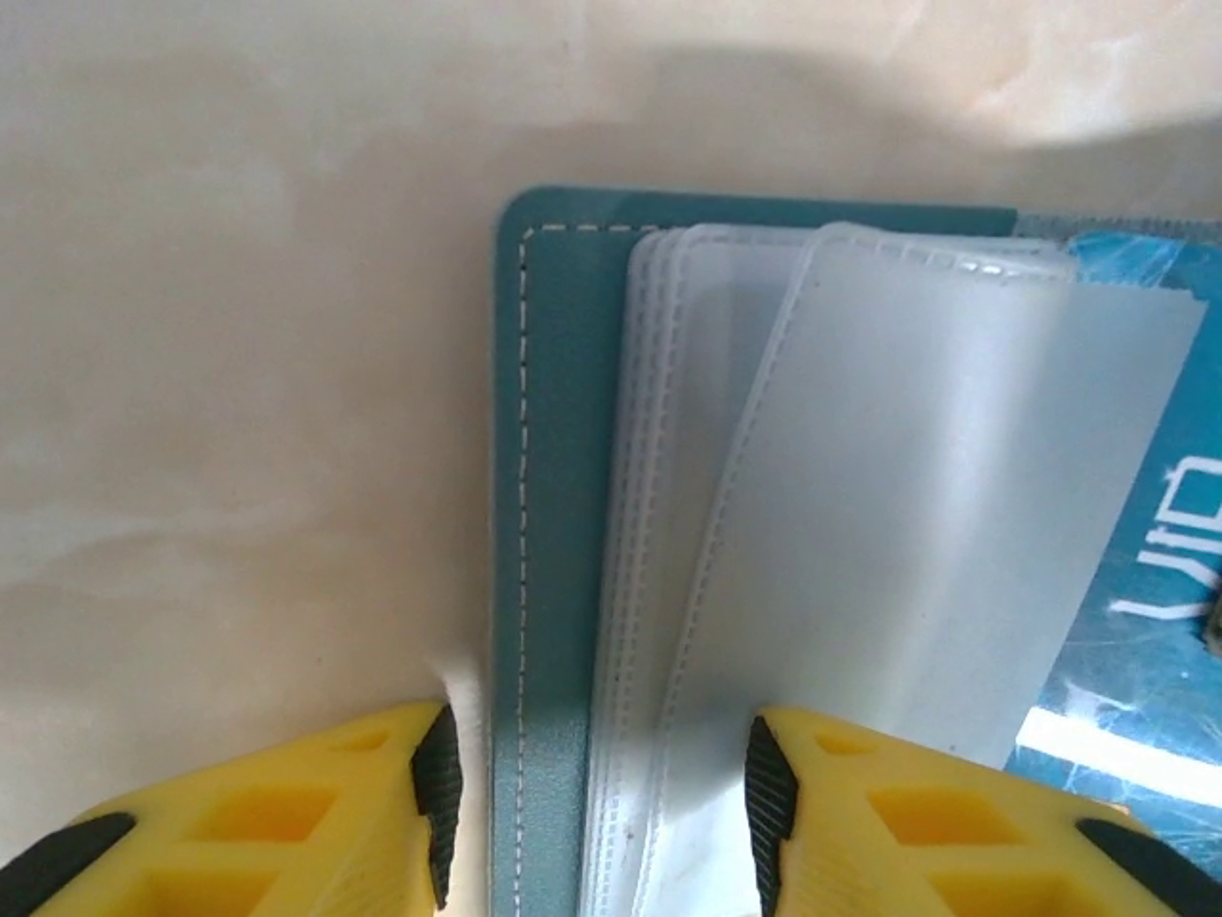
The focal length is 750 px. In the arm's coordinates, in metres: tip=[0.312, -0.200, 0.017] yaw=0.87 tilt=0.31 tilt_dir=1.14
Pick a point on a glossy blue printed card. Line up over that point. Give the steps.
Glossy blue printed card: pixel (1146, 652)
Spot straight below the gripper: (604, 739)
Gap right in the image ~ 0.078 m
Gap up in the image ~ 0.003 m
Image right, in the arm's axes = (cos(yaw), sin(yaw)) = (cos(0.87), sin(0.87)) = (0.645, 0.764)
Image up, in the arm's axes = (-sin(yaw), cos(yaw)) = (-0.764, 0.645)
Move = gap right * image right + gap up * image up = 0.078 * (0.645, 0.764) + 0.003 * (-0.764, 0.645) = (0.048, 0.062) m
New position = tip + move = (0.312, -0.200) + (0.048, 0.062) = (0.360, -0.138) m
Length of the move = sqrt(0.048**2 + 0.062**2) = 0.078 m
Lined up before the move (within 0.02 m)? 0.078 >= 0.02, so no
